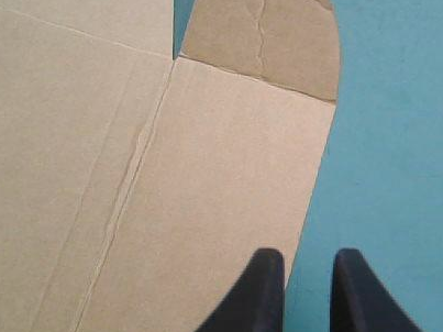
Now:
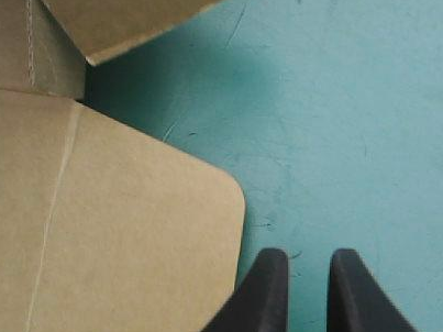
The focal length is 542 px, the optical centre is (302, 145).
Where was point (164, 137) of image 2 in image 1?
moved
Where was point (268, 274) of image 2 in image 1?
on the gripper
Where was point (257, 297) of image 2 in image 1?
on the gripper
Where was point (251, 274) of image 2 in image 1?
on the gripper
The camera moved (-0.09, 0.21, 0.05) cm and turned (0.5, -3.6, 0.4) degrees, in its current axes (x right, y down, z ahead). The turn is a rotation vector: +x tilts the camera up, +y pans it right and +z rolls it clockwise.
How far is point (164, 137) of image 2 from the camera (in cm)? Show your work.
Same point in image 1: it moved, so can't triangulate
Depth by eye ≈ 31.6 cm
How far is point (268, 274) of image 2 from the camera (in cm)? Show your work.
Same point in image 1: it moves with the camera, so can't triangulate
Depth by eye ≈ 10.3 cm
